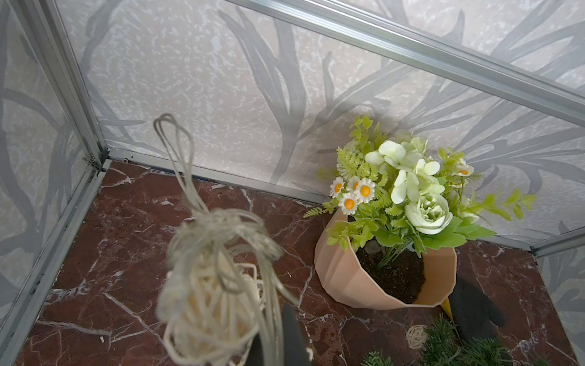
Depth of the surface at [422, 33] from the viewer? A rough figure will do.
about 13 inches
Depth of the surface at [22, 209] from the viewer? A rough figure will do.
about 15 inches
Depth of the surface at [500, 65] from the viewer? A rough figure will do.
about 15 inches
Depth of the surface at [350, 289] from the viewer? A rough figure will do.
about 18 inches
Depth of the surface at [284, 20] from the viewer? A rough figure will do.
about 12 inches
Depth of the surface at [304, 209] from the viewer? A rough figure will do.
about 25 inches
